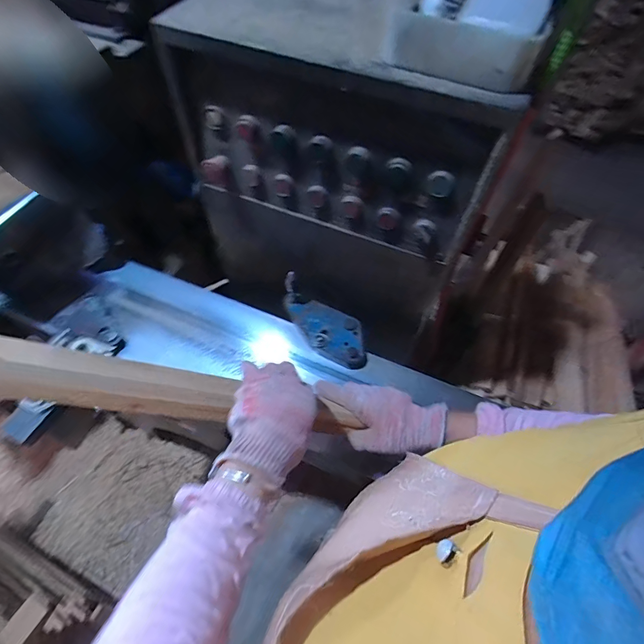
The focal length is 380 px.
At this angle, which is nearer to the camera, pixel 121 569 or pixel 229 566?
pixel 229 566

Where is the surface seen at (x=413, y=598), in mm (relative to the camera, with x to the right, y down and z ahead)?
(54, 163, 225)

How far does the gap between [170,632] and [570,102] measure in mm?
2954

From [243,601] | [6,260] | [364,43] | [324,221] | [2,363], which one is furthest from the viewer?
[243,601]

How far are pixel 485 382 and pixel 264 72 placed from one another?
78.9 cm

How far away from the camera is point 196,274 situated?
1.13 meters

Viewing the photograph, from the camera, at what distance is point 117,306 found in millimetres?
757

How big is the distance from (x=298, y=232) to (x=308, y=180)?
10.9 centimetres

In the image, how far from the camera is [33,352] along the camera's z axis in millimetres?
363

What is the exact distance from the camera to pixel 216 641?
0.878ft

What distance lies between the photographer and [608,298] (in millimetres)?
1116

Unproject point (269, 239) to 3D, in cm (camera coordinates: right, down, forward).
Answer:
(-9.6, -15.2, 69.9)

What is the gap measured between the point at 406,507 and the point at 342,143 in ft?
1.43

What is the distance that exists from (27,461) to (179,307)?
3.338ft

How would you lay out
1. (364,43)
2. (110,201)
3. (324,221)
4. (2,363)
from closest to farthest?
(2,363), (364,43), (324,221), (110,201)

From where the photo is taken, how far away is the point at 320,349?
68.7 centimetres

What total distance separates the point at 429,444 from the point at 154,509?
3.784ft

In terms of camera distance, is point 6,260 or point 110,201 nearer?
point 6,260

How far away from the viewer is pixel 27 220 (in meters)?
0.68

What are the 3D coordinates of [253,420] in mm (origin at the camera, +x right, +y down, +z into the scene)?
(-68, 98, 380)

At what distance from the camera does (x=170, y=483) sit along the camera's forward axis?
4.330 ft

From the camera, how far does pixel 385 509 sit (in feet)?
0.98

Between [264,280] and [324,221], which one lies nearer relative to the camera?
[324,221]
